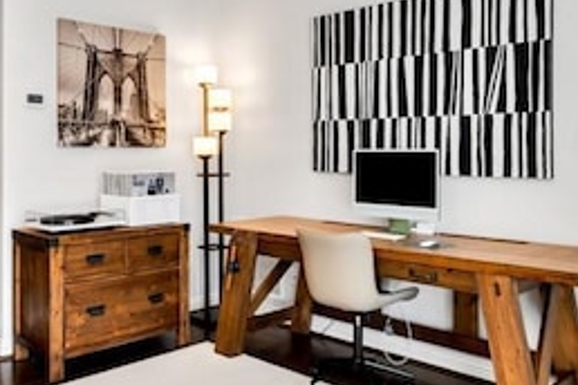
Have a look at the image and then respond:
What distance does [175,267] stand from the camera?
12.9 feet

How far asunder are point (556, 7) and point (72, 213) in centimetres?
298

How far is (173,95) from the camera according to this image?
4.44 metres

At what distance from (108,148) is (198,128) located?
75 centimetres

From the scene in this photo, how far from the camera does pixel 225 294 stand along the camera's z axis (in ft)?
12.0

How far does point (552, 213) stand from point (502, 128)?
0.48m

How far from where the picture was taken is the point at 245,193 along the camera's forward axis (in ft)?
14.8

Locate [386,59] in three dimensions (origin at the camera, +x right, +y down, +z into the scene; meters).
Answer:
(0.57, -0.78, 3.60)

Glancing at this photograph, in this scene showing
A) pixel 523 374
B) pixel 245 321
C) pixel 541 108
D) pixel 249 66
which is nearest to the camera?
pixel 523 374

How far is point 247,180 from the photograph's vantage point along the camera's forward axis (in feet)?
14.7

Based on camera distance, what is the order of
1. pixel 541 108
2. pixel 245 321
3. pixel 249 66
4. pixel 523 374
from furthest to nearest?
pixel 249 66, pixel 245 321, pixel 541 108, pixel 523 374

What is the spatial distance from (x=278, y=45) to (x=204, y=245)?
4.92ft

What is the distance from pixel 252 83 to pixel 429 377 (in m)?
2.29

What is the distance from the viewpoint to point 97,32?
3963mm

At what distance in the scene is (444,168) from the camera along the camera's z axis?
11.1 feet

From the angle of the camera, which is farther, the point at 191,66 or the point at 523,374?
the point at 191,66

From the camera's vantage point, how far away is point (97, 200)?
4.08 m

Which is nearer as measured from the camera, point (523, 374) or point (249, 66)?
point (523, 374)

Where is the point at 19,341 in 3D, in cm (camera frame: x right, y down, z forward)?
(-157, 86, 361)

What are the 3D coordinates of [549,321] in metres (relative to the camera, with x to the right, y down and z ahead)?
(1.11, 0.54, 2.69)

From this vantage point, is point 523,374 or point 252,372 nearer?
point 523,374

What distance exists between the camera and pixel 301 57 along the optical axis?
4095 mm

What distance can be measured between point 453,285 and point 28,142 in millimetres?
2595
